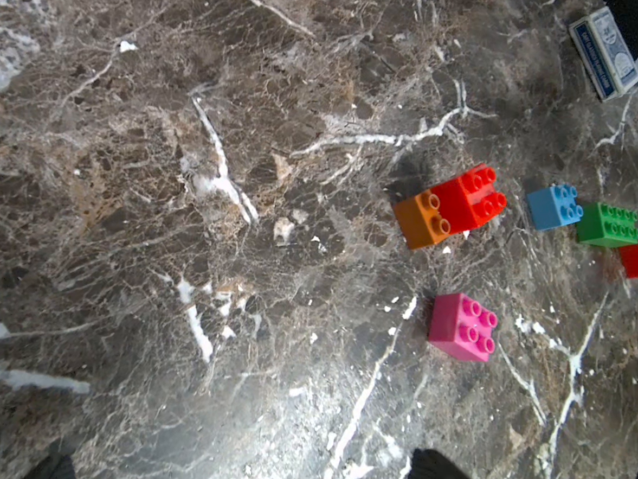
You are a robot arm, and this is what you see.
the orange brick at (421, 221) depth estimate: 256 mm
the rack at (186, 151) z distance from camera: no rack in view
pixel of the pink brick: (461, 327)
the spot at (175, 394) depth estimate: 154 mm
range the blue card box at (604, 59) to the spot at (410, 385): 452 mm
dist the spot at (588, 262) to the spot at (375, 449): 307 mm
